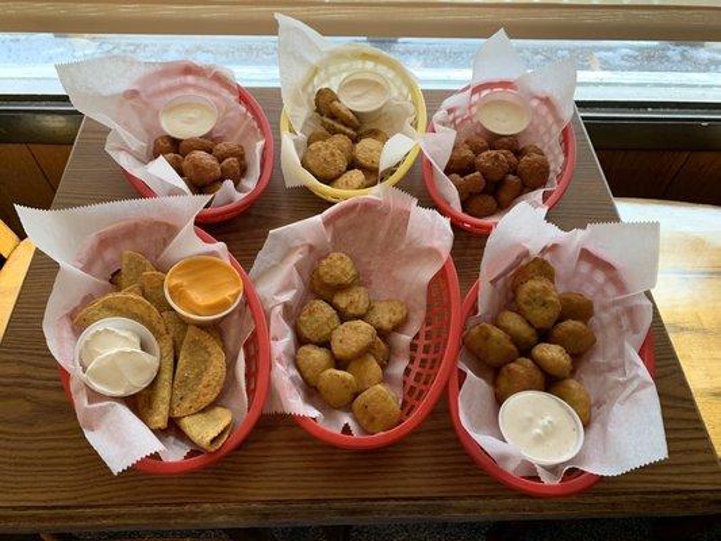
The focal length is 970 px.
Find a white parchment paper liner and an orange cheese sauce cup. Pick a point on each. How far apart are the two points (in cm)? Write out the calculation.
White parchment paper liner: at (599, 367), depth ≈ 76.6 cm
Orange cheese sauce cup: at (203, 288), depth ≈ 76.2 cm
Offset across the image ≈ 31.7 cm
Depth offset = 76.6 − 76.2 = 0.4 cm
Distance = √(offset across the image² + depth offset²) = √(31.7² + 0.4²) = 31.7 cm
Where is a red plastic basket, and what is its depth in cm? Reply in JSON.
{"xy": [252, 384], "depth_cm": 74.4}
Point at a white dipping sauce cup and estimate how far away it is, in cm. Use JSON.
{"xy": [118, 325], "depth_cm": 73.6}
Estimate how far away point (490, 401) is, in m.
0.74
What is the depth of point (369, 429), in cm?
72.4
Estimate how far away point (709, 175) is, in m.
1.22
